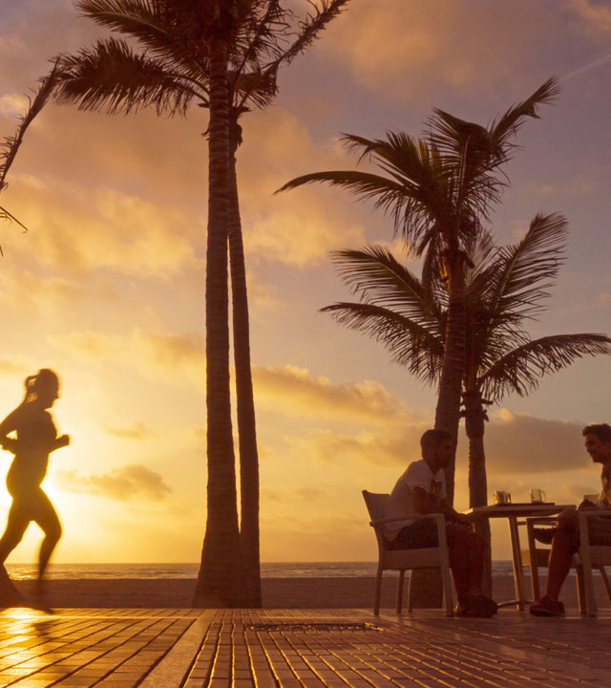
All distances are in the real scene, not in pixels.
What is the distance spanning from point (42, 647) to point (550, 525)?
5685 mm

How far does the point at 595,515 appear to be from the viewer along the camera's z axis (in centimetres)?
652

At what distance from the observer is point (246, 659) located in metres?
3.68

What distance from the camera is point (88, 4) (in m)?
13.1

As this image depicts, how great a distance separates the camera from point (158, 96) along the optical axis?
45.7 feet

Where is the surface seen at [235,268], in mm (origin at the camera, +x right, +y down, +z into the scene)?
(-1110, -1185, 14125)

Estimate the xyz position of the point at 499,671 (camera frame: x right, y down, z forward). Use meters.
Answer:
(0.74, 1.25, 3.40)

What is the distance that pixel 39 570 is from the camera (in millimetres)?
6590

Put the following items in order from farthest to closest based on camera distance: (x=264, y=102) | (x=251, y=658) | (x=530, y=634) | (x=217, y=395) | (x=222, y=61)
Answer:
(x=264, y=102) → (x=222, y=61) → (x=217, y=395) → (x=530, y=634) → (x=251, y=658)

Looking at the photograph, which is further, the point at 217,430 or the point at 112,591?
the point at 112,591

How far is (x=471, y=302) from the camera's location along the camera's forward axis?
1658 cm

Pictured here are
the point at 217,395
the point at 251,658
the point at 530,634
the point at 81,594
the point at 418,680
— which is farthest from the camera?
the point at 81,594

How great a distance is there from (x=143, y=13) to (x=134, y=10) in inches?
6.6

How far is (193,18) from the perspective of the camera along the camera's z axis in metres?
12.1

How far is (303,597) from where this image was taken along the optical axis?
22766 millimetres

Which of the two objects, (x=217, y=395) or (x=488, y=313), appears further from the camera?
(x=488, y=313)

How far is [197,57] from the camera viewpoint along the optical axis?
13016 mm

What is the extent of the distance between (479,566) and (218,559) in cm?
439

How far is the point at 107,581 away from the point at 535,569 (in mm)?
27578

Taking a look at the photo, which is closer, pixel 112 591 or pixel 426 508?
pixel 426 508

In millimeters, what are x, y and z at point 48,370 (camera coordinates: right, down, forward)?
(-1958, 200, 6797)

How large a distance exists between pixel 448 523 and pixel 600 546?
1.12 m

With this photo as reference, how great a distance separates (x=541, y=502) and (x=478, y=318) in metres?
10.1
